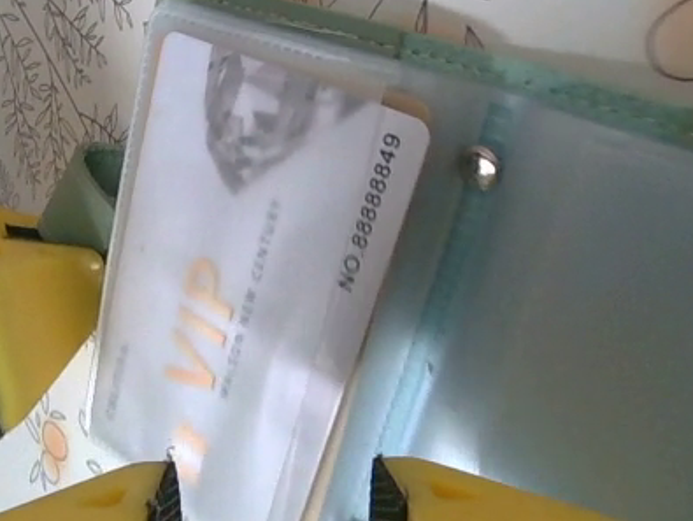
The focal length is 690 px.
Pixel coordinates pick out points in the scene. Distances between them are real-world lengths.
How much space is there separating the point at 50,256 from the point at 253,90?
5.9 cm

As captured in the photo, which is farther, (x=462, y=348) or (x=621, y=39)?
(x=462, y=348)

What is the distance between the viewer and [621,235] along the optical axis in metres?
0.098

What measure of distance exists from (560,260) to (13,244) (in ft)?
0.350

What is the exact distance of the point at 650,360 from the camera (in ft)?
0.323

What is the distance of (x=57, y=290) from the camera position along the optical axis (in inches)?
5.35

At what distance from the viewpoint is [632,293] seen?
3.87 inches

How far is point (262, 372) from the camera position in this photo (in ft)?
0.396

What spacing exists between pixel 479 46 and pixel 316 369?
2.25 inches

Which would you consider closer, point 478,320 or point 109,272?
point 478,320

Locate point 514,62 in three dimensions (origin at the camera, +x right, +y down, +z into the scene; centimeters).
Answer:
(2.4, -2.9, 10.3)

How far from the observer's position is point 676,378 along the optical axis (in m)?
0.097

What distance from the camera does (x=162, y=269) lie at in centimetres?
12.8

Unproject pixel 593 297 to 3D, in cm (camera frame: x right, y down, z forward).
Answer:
(3.5, 0.5, 10.1)

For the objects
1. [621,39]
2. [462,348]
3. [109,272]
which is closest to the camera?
[621,39]

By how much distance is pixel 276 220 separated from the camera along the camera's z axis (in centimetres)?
11.3

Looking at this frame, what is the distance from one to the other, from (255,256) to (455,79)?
43 mm

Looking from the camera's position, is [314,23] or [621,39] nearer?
[621,39]

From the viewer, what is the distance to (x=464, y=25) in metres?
0.106

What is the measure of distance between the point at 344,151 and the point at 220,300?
0.038 meters

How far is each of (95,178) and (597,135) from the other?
0.110 meters

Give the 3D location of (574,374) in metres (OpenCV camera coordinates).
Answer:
(0.033, 0.016, 0.105)

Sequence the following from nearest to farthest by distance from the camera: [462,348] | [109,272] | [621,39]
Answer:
1. [621,39]
2. [462,348]
3. [109,272]
